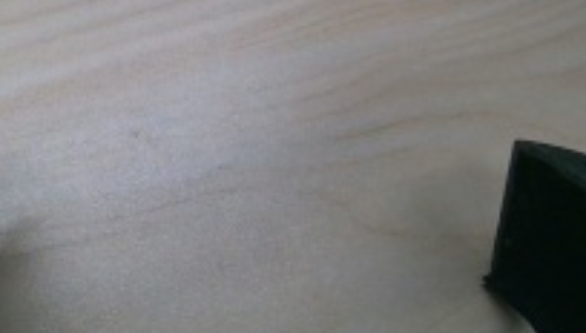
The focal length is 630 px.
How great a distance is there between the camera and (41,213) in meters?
0.102

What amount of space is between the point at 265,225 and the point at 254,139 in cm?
1.7

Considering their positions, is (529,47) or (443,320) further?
(529,47)

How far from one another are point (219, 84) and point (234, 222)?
0.028 m

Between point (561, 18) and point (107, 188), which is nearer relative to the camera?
point (107, 188)

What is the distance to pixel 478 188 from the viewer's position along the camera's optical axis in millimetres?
117

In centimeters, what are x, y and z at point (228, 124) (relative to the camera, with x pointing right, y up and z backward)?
(-1.2, 0.8, -11.5)

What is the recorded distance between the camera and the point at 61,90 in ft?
0.370

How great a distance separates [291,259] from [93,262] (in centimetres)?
3.3

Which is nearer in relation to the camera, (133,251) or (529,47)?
(133,251)

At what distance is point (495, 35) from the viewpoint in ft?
0.436

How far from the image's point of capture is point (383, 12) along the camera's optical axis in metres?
0.132

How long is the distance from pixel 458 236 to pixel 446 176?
1.1 centimetres

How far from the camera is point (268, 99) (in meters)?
0.119

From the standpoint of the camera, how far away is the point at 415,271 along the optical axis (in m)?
0.108

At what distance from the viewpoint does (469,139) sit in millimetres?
121

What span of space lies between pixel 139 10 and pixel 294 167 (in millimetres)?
46

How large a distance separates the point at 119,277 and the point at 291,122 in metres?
0.042

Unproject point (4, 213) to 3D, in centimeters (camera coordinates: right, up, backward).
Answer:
(-4.9, -0.8, -10.1)

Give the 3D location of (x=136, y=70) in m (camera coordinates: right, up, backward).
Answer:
(-0.030, 0.019, -0.117)

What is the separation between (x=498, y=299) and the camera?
108 millimetres
